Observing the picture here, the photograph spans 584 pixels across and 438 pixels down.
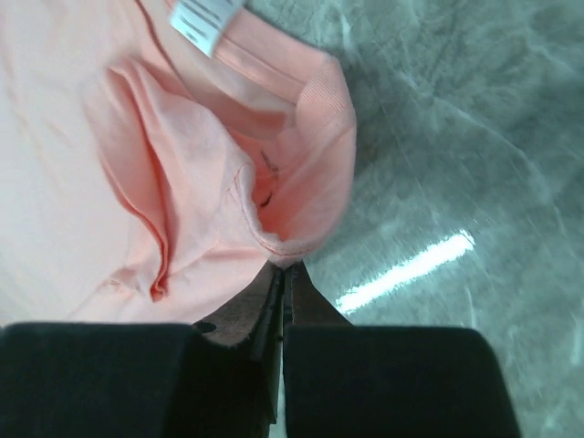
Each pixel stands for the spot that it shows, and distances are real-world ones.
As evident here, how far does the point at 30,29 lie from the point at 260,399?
0.335 metres

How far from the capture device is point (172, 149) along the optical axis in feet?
0.785

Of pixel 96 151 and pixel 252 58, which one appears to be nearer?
pixel 252 58

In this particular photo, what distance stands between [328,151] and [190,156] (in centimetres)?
10.0

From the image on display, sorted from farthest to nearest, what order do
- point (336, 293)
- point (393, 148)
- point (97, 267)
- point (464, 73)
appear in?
point (97, 267), point (336, 293), point (393, 148), point (464, 73)

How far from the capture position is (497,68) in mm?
142

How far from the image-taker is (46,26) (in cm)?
26.4

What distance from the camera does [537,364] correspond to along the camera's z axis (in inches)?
6.94

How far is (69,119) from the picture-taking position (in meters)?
0.274

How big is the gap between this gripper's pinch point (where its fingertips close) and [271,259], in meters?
0.016

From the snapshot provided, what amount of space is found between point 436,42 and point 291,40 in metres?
0.070

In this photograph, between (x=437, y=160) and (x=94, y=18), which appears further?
(x=94, y=18)

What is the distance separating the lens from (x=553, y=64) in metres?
0.134

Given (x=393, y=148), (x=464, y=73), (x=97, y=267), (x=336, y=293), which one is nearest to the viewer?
(x=464, y=73)

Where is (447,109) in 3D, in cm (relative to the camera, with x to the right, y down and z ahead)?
(6.5, -4.7, 15.6)

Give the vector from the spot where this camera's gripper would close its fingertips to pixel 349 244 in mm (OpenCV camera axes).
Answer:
(34, -3, 54)

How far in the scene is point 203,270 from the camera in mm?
245

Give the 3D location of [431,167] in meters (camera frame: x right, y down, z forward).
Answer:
(0.062, -0.023, 0.168)

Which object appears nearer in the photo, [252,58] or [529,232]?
[529,232]

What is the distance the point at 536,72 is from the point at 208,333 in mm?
150

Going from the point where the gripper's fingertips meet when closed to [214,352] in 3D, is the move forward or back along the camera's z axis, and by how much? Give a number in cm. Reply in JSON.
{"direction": "back", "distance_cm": 10.7}

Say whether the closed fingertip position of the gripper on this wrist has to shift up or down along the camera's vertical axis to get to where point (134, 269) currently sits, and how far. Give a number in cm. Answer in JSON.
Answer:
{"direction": "down", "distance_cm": 2.2}

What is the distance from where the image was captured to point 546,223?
153 millimetres

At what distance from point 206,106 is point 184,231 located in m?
0.086

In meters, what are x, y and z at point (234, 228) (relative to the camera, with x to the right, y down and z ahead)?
(-0.040, 0.007, 0.225)

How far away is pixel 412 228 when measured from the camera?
183mm

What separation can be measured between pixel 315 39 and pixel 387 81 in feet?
0.136
